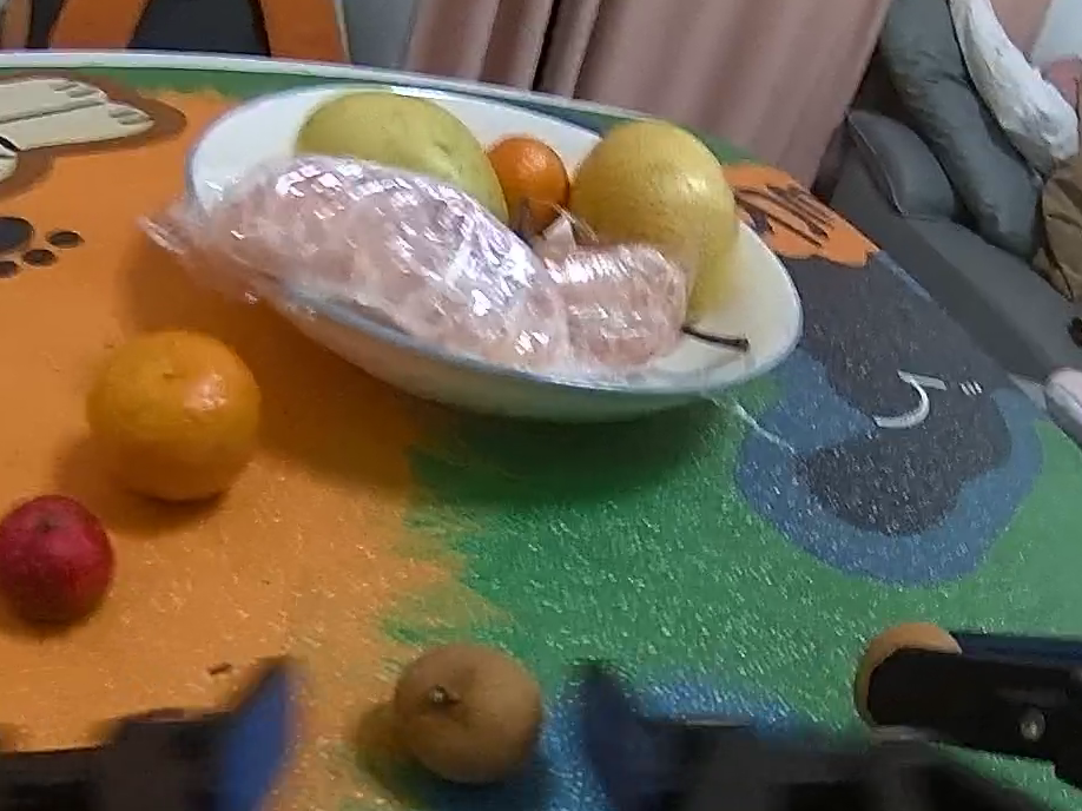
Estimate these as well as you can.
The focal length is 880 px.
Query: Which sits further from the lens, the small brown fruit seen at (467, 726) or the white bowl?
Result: The white bowl
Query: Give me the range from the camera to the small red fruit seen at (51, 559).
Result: 15.9 centimeters
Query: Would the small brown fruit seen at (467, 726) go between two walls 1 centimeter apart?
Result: No
